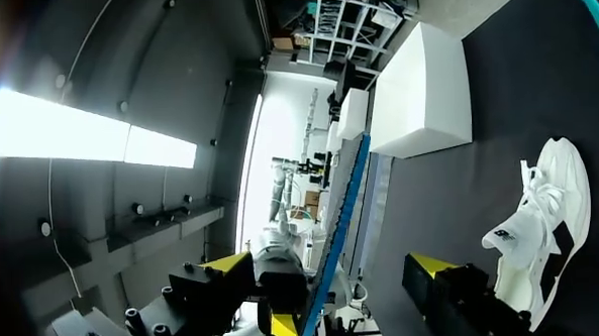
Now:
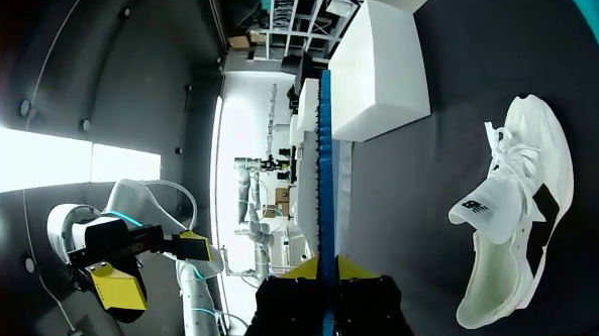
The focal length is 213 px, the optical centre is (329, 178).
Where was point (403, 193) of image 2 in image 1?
[437, 213]
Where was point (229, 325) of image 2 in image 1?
[239, 317]
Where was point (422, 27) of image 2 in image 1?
[470, 56]
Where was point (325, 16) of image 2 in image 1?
[370, 26]
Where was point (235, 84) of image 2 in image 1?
[276, 84]
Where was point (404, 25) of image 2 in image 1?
[454, 53]
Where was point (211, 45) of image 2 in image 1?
[255, 44]
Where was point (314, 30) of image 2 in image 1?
[358, 39]
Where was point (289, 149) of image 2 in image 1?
[324, 154]
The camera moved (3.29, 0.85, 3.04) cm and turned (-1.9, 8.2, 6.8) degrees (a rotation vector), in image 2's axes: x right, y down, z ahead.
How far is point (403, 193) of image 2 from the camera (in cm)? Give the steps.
Same point in image 1: (437, 213)
Lens distortion: too large to triangulate
Estimated depth ~ 51.3 cm
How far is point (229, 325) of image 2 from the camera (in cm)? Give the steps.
Same point in image 1: (239, 317)
Lens distortion: too large to triangulate
Estimated depth ~ 418.4 cm
